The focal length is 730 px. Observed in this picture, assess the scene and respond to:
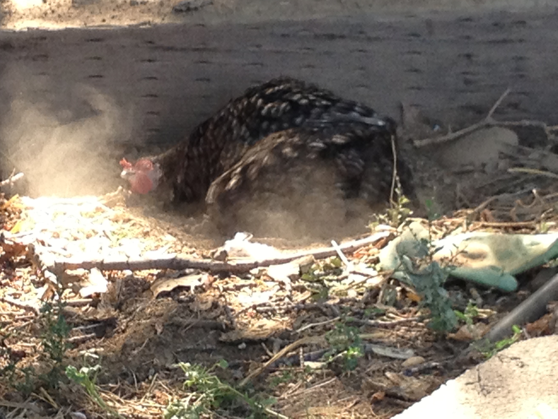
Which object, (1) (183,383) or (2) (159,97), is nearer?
(1) (183,383)

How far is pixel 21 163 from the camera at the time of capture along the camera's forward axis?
15.0ft

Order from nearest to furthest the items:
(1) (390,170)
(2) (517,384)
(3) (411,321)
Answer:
(2) (517,384)
(3) (411,321)
(1) (390,170)

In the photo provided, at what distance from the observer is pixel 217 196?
398 cm

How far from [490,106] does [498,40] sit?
40 cm

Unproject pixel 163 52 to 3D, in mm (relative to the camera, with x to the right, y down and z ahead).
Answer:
(-701, -944, 4430)

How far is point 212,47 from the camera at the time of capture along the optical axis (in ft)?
14.5

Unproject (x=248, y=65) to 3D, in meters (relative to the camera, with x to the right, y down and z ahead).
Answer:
(-0.19, -0.88, 4.48)

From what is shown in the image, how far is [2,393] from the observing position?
7.94 feet

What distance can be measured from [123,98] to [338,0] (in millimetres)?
1458

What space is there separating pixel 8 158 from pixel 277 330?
260 centimetres

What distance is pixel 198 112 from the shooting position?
4.62 m

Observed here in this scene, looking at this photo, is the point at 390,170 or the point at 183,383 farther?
the point at 390,170

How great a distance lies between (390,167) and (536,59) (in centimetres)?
132

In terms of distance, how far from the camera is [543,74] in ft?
14.8

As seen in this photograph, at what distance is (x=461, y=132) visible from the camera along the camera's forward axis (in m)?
4.48

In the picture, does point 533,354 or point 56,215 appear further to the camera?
point 56,215

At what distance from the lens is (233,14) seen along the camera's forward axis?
445cm

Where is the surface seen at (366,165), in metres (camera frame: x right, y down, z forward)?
(0.46, -0.23, 3.86)

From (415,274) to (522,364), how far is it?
0.61 metres

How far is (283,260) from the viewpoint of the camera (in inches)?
125

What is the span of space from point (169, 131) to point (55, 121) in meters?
0.71

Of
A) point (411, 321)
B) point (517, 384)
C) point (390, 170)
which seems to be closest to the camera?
point (517, 384)
